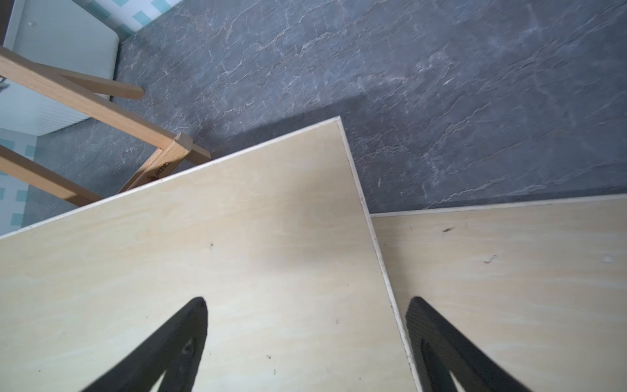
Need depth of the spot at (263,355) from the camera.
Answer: The distance between the lens and the spot at (263,355) is 17.7 cm.
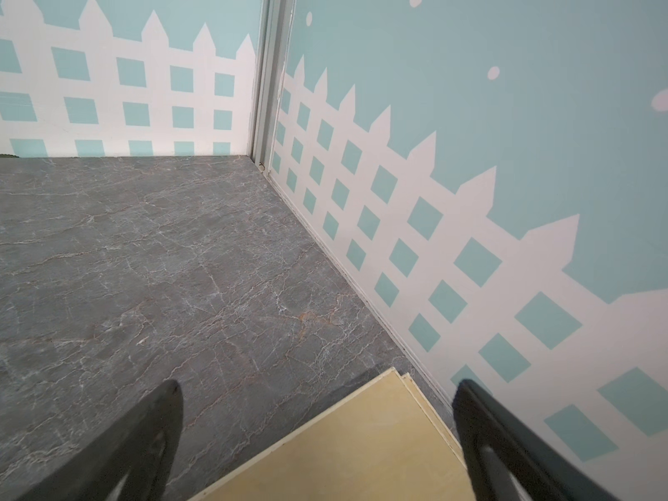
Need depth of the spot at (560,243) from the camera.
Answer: The distance between the lens and the spot at (560,243) is 20.5 cm.
